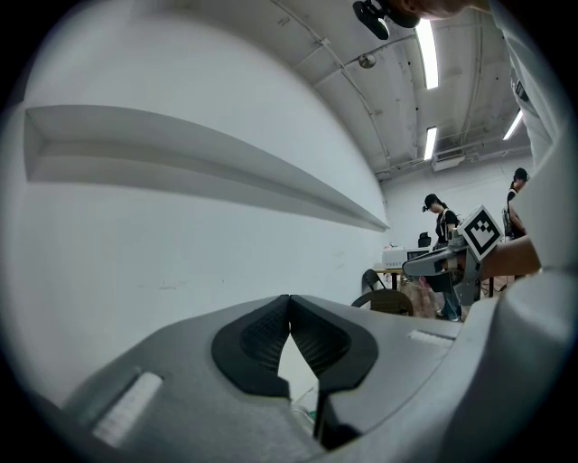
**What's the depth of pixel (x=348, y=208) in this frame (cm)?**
about 128.9 cm

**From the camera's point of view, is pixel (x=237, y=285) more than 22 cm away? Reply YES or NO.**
YES

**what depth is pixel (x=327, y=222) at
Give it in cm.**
about 101.1 cm

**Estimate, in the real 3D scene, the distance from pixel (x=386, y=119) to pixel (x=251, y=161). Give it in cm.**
about 307.0 cm

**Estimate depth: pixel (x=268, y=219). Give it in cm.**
about 61.9 cm

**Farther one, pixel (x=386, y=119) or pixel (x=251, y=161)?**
pixel (x=386, y=119)

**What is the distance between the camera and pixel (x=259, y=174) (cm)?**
about 59.8 cm

